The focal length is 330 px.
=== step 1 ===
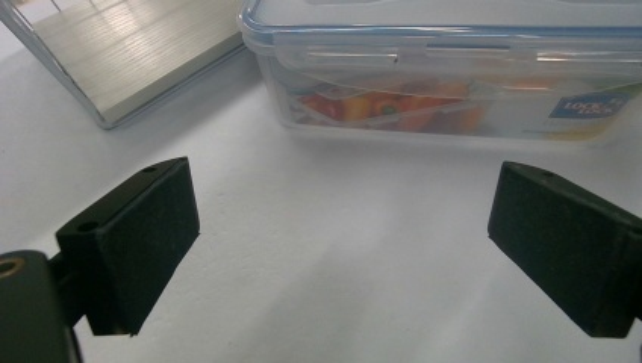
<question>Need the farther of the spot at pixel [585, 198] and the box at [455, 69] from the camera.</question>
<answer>The box at [455, 69]</answer>
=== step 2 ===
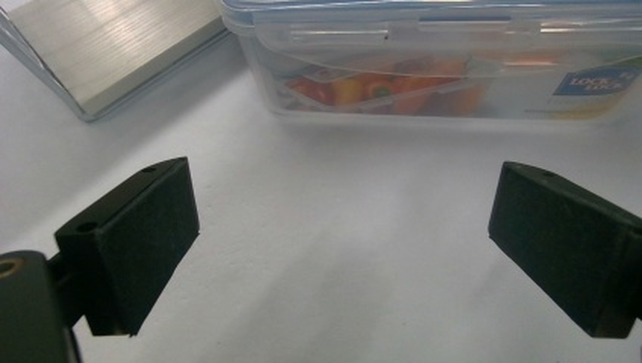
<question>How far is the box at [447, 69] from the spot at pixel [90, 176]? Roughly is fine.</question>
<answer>191 millimeters</answer>
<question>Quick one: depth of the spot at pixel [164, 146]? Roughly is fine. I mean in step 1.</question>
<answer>198 millimeters</answer>
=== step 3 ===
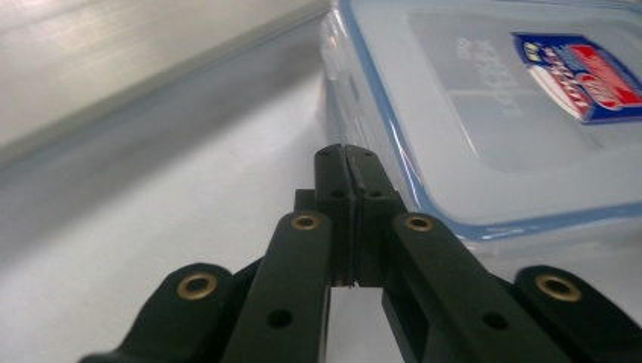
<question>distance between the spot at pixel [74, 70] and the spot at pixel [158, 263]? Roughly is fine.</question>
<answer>104 millimeters</answer>
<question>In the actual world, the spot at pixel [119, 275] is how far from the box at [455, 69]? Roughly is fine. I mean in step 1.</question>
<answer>137 millimeters</answer>
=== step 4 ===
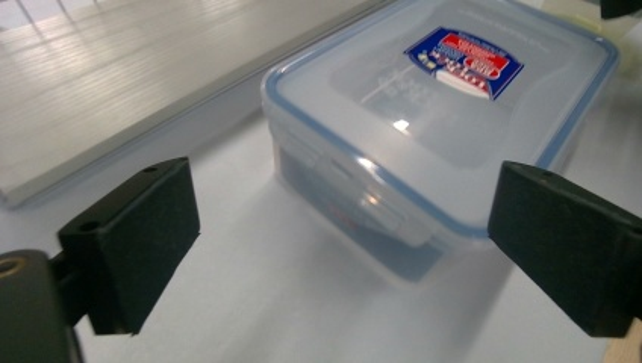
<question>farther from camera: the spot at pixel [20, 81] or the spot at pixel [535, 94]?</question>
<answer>The spot at pixel [20, 81]</answer>
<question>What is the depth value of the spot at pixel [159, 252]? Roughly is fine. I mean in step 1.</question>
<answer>80 millimeters</answer>
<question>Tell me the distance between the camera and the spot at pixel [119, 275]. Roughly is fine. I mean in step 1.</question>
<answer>65 millimeters</answer>
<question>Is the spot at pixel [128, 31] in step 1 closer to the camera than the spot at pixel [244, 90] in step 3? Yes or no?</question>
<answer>No</answer>
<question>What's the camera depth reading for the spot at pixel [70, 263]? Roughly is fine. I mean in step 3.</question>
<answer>126 millimeters</answer>
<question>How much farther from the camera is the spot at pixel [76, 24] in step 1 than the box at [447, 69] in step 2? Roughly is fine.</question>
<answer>116 millimeters</answer>
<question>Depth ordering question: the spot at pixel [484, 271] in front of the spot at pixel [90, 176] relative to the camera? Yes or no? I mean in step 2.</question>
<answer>Yes</answer>
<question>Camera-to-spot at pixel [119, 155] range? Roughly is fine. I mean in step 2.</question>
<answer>185 millimeters</answer>
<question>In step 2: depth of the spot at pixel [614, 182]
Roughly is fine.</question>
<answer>146 millimeters</answer>
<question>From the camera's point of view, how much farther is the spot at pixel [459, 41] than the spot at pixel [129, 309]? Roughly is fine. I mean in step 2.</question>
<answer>56 millimeters</answer>
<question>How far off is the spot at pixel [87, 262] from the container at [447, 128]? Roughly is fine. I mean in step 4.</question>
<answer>137 millimeters</answer>
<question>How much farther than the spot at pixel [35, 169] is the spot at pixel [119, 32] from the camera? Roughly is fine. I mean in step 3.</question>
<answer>32 millimeters</answer>
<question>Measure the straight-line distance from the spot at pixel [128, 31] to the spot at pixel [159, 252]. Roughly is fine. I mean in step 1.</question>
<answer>238 millimeters</answer>
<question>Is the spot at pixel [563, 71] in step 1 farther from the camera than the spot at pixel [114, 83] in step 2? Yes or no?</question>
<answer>No</answer>
